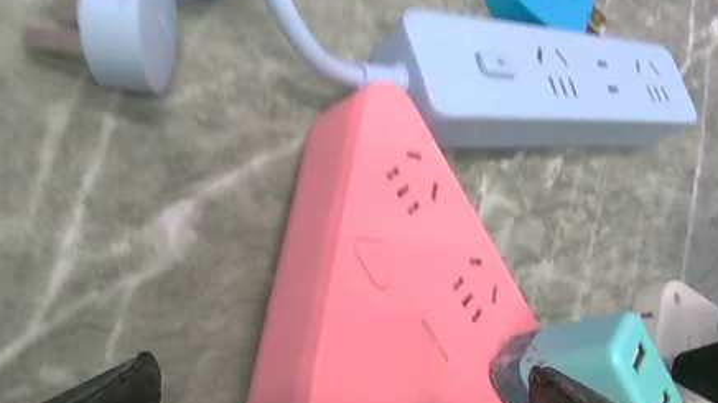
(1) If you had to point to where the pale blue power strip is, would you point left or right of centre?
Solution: right
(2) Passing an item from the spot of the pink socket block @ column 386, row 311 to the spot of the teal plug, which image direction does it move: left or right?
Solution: right
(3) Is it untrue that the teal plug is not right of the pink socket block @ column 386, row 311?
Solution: yes
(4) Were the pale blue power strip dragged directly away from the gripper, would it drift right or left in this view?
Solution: right
